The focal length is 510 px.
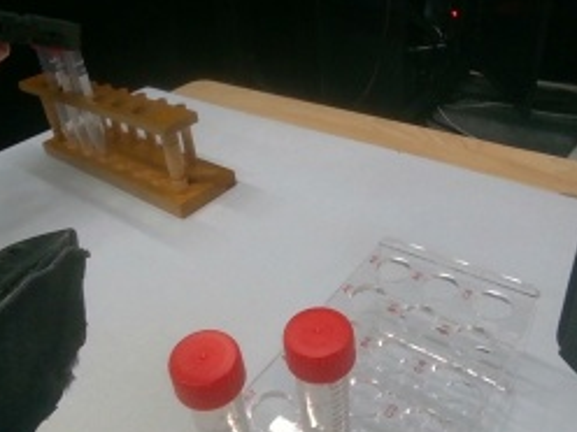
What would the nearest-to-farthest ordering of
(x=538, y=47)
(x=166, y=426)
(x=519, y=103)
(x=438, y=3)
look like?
(x=166, y=426) < (x=538, y=47) < (x=519, y=103) < (x=438, y=3)

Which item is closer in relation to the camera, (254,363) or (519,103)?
(254,363)

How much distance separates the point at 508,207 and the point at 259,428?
29.6 centimetres

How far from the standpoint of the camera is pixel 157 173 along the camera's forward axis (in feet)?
1.546

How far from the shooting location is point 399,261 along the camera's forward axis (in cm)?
25.5

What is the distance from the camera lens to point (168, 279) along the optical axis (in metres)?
0.364

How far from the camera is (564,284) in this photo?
32.7 cm

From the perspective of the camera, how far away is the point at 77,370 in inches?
11.82

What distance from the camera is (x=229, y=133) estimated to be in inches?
22.15

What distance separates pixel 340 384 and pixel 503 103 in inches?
81.91

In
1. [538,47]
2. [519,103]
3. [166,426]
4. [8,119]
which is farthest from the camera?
[519,103]

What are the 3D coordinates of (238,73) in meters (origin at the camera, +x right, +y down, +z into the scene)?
(-0.170, -0.482, 1.704)

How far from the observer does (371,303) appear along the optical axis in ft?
0.771

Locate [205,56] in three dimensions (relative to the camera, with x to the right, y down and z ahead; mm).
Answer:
(-269, -516, 1632)

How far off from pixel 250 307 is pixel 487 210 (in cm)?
20.3

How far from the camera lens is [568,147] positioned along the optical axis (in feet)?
5.506

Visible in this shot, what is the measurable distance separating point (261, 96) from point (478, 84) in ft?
5.749

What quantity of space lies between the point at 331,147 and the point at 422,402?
0.352m

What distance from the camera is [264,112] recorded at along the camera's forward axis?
2.111ft

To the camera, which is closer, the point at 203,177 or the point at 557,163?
the point at 203,177

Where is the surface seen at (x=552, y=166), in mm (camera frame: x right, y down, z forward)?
(246, -47, 481)

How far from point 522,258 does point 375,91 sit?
138.7 centimetres

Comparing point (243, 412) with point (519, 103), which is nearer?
point (243, 412)
